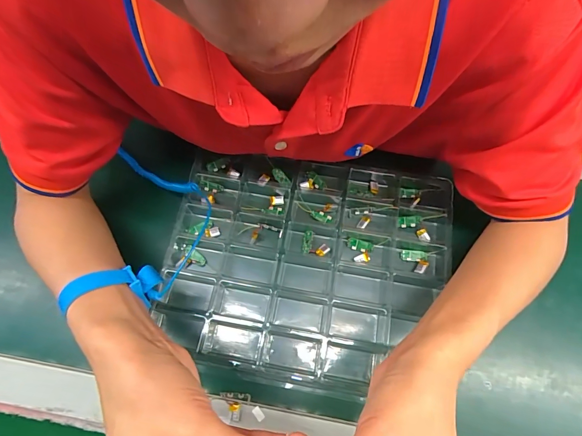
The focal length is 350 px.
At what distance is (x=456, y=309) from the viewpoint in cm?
24.8

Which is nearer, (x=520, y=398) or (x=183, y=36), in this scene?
(x=183, y=36)

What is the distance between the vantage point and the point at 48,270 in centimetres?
26.5

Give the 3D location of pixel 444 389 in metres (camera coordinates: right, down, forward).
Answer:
(0.087, 0.097, 0.198)

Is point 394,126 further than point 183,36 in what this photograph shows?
Yes

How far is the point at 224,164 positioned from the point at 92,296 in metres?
0.22

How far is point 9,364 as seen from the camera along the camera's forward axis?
1.136ft

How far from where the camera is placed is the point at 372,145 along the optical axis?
330mm

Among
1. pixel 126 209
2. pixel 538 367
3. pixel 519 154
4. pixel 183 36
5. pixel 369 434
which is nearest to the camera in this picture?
pixel 369 434

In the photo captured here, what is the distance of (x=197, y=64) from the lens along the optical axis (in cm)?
22.6

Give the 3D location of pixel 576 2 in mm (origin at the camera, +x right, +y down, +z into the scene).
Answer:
(167, -126, 204)

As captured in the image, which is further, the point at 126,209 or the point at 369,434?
the point at 126,209

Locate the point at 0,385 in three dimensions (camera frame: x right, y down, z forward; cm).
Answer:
(-27.8, 16.0, 33.4)

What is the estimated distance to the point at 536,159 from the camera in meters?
0.27

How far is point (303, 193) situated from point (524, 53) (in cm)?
24.4

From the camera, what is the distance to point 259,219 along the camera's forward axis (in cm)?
39.3

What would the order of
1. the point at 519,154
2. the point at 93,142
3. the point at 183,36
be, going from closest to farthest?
1. the point at 183,36
2. the point at 519,154
3. the point at 93,142

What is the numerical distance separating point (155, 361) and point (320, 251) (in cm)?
21.8

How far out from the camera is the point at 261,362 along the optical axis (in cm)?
34.0

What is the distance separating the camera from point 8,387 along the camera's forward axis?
332 mm

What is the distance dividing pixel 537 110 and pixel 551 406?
276mm

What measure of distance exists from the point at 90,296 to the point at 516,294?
0.31m

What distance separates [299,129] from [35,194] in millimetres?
240
